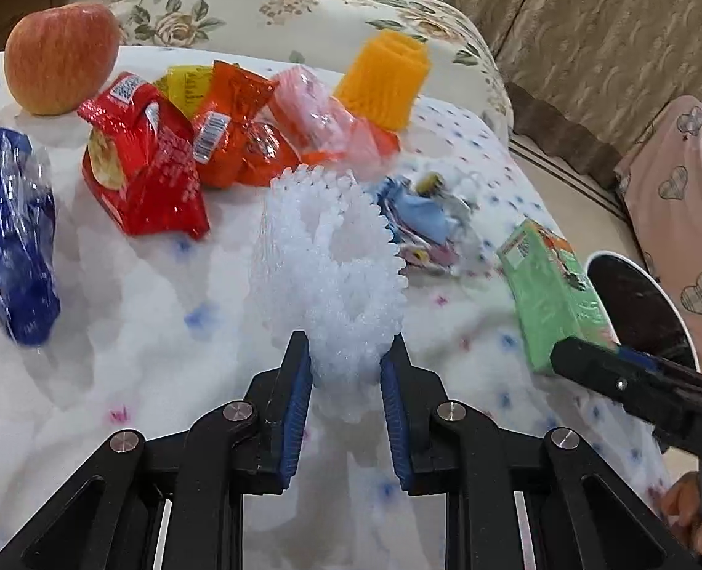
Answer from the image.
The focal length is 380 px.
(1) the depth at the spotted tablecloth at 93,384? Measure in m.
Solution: 0.114m
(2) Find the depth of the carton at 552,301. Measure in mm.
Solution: 175mm
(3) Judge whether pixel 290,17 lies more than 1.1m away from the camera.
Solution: no
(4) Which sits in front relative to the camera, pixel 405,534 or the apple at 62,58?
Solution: pixel 405,534
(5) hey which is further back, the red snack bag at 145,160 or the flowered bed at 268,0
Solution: the flowered bed
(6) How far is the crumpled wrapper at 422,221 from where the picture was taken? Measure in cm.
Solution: 18.9cm
